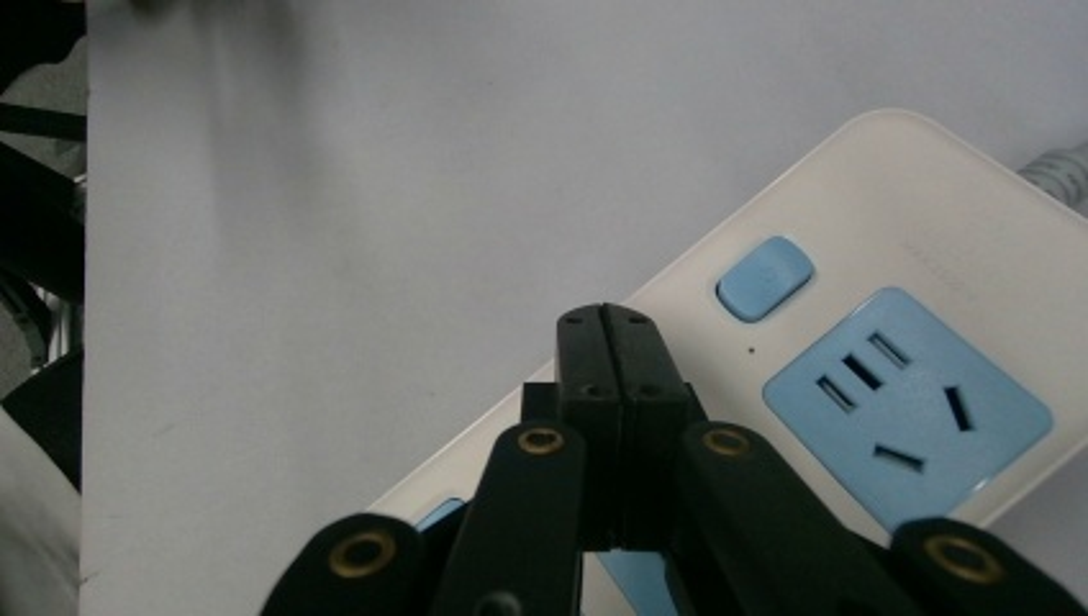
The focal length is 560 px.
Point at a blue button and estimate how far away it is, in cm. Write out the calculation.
Location: (765, 275)
Edge pixels: (726, 309), (799, 248)
Apparent span = sqrt((799 - 726)^2 + (309 - 248)^2) = 95 px
Actual span: about 1.9 cm
Distance from the camera = focal length * actual span / apparent span = 560 * 1.9 / 95 = 11.2 cm
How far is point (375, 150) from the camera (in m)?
0.192
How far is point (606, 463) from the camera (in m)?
0.075
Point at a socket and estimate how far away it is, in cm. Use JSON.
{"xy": [904, 409], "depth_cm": 9.8}
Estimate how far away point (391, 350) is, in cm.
16.3
